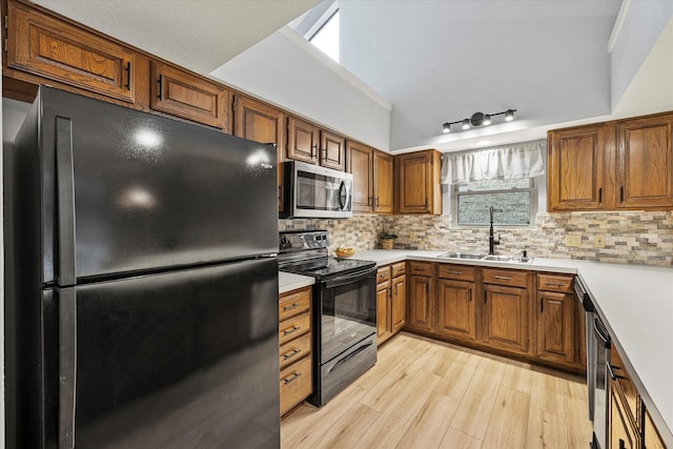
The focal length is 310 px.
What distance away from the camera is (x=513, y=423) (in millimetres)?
1934

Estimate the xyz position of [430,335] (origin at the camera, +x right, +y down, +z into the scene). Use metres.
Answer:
(1.00, 1.18, 3.26)

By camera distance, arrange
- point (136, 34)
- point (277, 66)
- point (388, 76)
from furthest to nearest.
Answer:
point (388, 76) → point (277, 66) → point (136, 34)

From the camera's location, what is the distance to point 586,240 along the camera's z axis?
285 centimetres

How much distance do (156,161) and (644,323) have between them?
192cm

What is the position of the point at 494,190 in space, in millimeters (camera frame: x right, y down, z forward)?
(1768, -376, 3432)

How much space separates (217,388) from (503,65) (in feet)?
11.3

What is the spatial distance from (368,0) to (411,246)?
3.15 meters

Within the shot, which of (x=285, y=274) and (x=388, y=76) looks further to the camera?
(x=388, y=76)

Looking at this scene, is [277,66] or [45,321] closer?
[45,321]

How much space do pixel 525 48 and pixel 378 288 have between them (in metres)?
2.59

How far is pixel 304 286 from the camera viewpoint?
1.99 m

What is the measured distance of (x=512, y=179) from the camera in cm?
327

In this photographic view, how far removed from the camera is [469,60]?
10.2ft

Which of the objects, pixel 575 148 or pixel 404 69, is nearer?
pixel 575 148

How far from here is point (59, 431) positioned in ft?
2.80

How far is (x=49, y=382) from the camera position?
850 mm

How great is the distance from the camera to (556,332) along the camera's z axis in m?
2.55

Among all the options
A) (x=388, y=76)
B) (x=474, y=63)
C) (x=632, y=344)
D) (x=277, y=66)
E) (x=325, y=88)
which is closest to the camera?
(x=632, y=344)

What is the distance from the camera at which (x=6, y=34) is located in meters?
1.13

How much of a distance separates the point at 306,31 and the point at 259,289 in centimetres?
469

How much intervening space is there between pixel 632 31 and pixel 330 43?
3.75 meters

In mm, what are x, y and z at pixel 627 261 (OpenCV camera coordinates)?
(2505, 317, 2646)
